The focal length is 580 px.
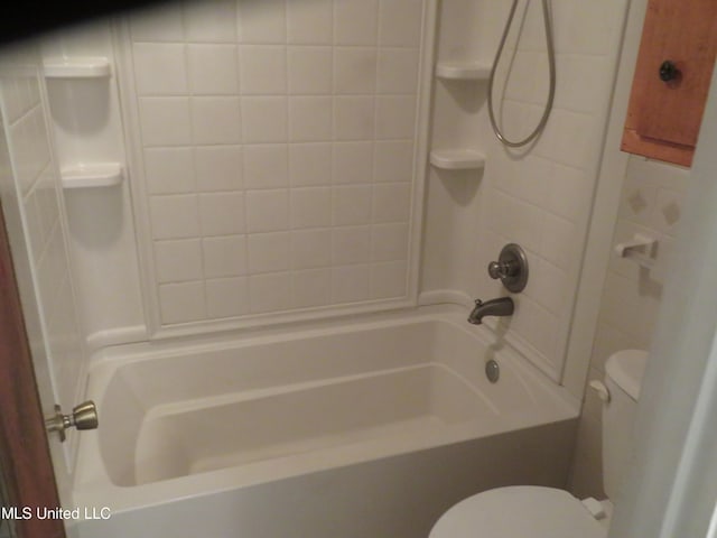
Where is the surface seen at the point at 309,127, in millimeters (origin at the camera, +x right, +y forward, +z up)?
(-158, 1870, 459)

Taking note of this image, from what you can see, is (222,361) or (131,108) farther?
(222,361)

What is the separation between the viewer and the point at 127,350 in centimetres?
191

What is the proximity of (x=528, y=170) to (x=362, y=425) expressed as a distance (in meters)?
1.08

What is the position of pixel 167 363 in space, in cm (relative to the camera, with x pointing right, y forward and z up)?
(-64, 192, -32)

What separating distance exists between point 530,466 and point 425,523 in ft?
1.13

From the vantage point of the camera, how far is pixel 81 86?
5.43ft

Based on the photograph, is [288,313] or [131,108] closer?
[131,108]

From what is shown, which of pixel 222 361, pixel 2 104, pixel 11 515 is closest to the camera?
pixel 11 515

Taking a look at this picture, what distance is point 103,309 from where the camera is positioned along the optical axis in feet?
6.16

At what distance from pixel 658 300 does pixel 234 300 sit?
1286 millimetres

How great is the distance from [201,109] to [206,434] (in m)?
1.07

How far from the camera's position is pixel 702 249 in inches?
17.1

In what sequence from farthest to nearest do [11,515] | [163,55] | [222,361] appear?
[222,361] → [163,55] → [11,515]

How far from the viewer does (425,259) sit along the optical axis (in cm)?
218

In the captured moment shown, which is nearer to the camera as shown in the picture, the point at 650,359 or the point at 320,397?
the point at 650,359

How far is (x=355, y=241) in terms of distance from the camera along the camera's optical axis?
205 cm

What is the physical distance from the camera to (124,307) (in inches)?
74.6

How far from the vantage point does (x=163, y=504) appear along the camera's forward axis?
4.27 feet

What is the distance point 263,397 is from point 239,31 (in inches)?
47.0

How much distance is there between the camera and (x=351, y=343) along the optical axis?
2.11 metres

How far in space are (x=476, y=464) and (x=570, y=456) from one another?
336 mm

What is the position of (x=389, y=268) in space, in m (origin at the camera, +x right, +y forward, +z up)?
(0.11, 2.13, 0.00)
